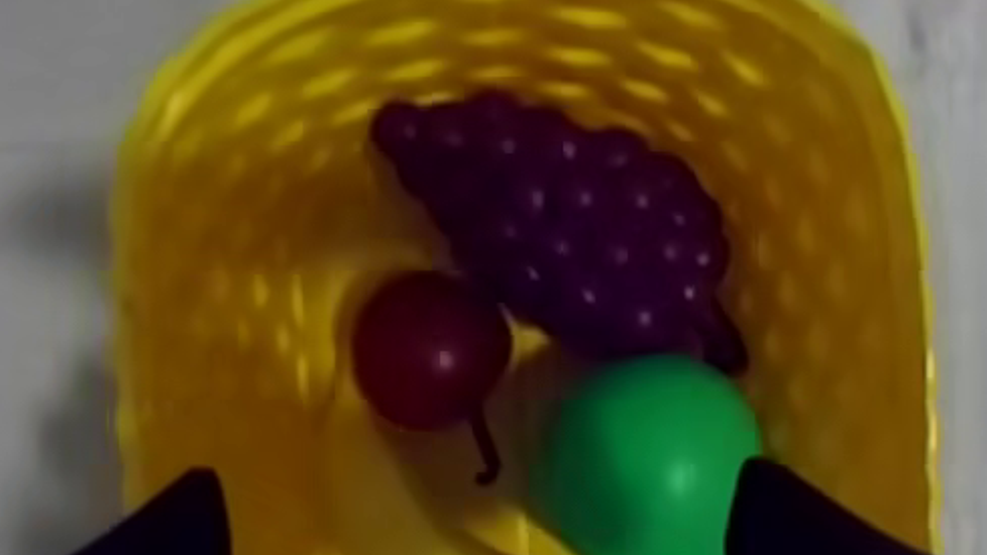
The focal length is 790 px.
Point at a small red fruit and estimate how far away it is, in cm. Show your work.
Pixel: (428, 348)
Edges: (353, 363), (497, 381)
Apparent span = sqrt((497 - 353)^2 + (381 - 363)^2) = 145 px
Real span ≈ 4.5 cm
Distance = focal length * real span / apparent span = 790 * 4.5 / 145 = 24.5 cm
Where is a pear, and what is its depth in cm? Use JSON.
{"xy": [644, 471], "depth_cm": 21.4}
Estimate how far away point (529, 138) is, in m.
0.24
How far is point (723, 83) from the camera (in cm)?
21.3
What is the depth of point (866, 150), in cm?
17.9
